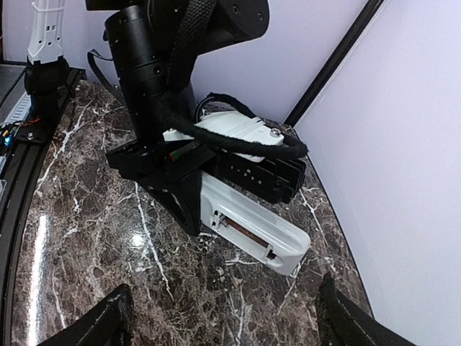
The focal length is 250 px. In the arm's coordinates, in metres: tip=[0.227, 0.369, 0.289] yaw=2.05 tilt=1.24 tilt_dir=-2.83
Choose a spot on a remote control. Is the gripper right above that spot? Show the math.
Remote control: pixel (253, 232)
Spot straight below the gripper: (138, 335)
Gap right in the picture: about 0.043 m
Gap up in the picture: about 0.064 m
Picture right, in the arm's axes = (cos(yaw), sin(yaw)) = (cos(2.05), sin(2.05)) = (-0.461, 0.887)
Picture up, in the arm's axes = (-sin(yaw), cos(yaw)) = (-0.887, -0.461)
Move = gap right * picture right + gap up * picture up = 0.043 * (-0.461, 0.887) + 0.064 * (-0.887, -0.461) = (-0.077, 0.009) m
New position = tip + move = (0.227, 0.369) + (-0.077, 0.009) = (0.150, 0.378) m
Length of the move = sqrt((-0.077)^2 + 0.009^2) = 0.078 m
Lined up (within 0.02 m)? 0.078 >= 0.02, so no
